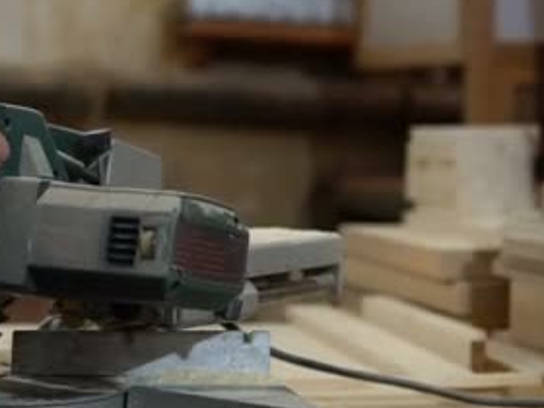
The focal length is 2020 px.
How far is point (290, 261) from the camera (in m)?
2.03
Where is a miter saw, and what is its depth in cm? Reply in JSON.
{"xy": [39, 249], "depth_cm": 176.5}
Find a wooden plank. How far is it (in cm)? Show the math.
Location: (372, 342)
Opposite edges: (286, 309), (467, 374)
Size in pixels = √((467 - 286)² + (374 - 309)²) = 192 px
Real size ≈ 22.9 cm
Depth = focal length · real size / size in pixels = 2020 · 22.9 / 192 = 240.9 cm
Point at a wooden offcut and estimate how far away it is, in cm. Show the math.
Location: (436, 292)
Opposite edges: (346, 271), (506, 307)
Size in pixels = √((506 - 346)² + (307 - 271)²) = 164 px
Real size ≈ 20.3 cm
Depth = focal length · real size / size in pixels = 2020 · 20.3 / 164 = 250.0 cm
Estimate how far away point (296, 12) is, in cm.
372.3
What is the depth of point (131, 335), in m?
1.92
